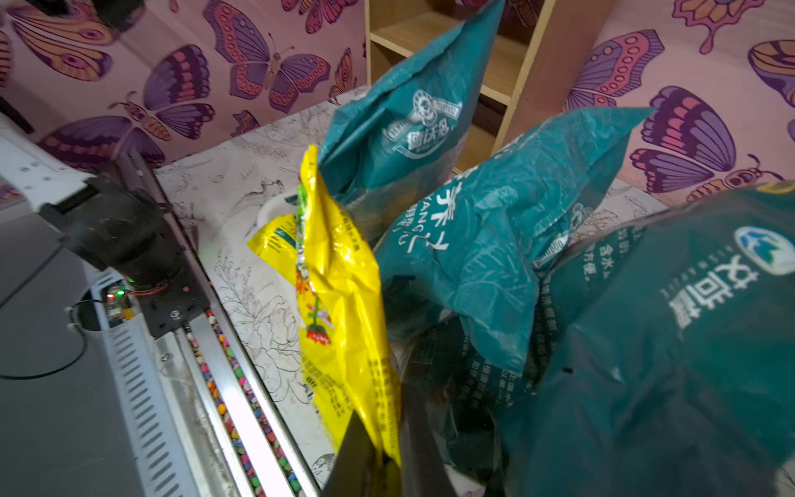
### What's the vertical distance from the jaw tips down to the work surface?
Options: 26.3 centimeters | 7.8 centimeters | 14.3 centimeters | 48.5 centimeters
26.3 centimeters

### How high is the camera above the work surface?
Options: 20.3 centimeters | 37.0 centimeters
37.0 centimeters

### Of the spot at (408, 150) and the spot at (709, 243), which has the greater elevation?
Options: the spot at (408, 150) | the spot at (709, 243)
the spot at (709, 243)

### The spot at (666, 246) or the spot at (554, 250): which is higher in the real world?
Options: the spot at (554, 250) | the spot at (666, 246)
the spot at (666, 246)

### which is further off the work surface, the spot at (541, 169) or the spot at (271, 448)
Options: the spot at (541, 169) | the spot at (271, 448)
the spot at (541, 169)

